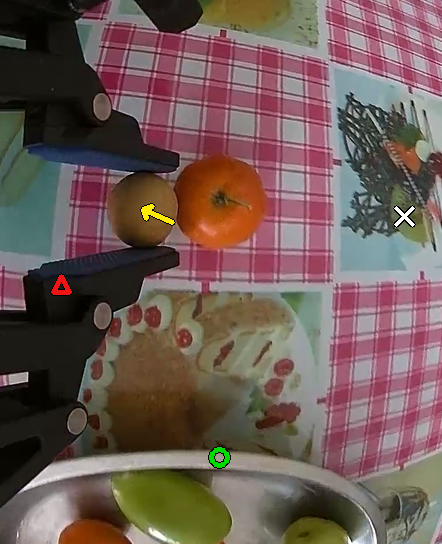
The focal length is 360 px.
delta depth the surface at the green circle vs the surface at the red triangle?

About 5.3 cm.

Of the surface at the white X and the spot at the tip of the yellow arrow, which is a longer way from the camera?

The surface at the white X.

